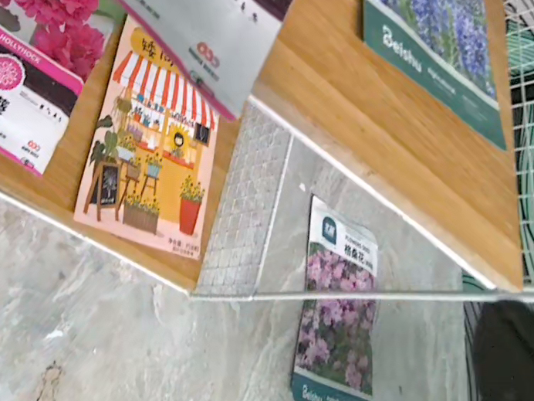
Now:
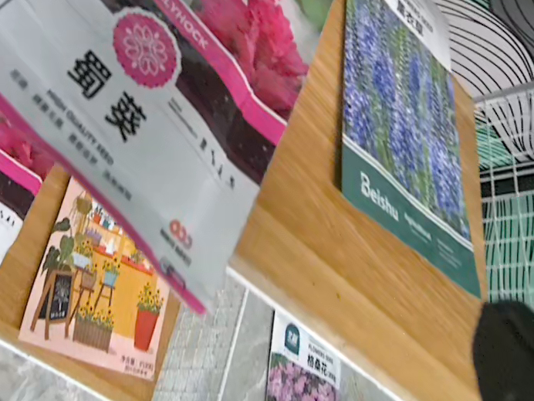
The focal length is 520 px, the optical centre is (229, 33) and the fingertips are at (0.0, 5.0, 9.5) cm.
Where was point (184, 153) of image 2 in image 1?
out of view
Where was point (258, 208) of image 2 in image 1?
[281, 44]
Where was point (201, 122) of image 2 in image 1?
out of view
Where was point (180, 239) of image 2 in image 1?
[208, 59]
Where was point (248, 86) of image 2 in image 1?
out of view
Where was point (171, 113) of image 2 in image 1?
out of view
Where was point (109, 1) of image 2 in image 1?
out of view
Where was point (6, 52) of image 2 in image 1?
out of view
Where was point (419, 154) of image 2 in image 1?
[443, 19]
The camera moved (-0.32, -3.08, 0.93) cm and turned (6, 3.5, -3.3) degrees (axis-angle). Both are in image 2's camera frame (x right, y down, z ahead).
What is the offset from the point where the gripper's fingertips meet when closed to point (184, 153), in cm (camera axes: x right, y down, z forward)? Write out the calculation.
Same point in image 1: out of view, so can't triangulate
Depth by eye ~ 15.3 cm
Right of the camera ~ -1.3 cm
Down from the camera ~ 3.3 cm
From the fingertips = (right, down, depth) - fingertips = (-1.3, 3.3, 15.3) - (0.0, 5.0, 9.5) = (-1.3, -1.7, 5.8) cm
Would closing now pinch that exact spot? no
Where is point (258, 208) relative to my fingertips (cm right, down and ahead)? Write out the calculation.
Same point in image 1: (281, 44)
Lens distortion: small, but non-square pixels can throw off triangulation
Depth by eye ~ 17.3 cm
Right of the camera ~ 1.0 cm
Down from the camera ~ 5.5 cm
From the fingertips = (right, down, depth) - fingertips = (1.0, 5.5, 17.3) - (0.0, 5.0, 9.5) = (1.0, 0.5, 7.8) cm
Would closing now pinch that exact spot? no
